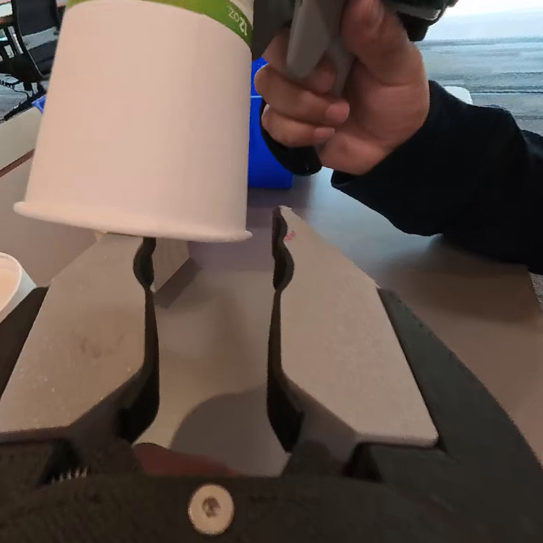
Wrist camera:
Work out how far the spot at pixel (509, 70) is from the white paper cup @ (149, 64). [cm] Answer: 357.4 cm
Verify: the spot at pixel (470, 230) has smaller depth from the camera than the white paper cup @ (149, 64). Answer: no
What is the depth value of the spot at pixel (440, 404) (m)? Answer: 0.075 m
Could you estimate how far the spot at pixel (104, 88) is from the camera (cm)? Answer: 9.8 cm
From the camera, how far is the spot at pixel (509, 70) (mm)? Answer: 2921 mm
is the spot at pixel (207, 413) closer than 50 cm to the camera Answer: yes
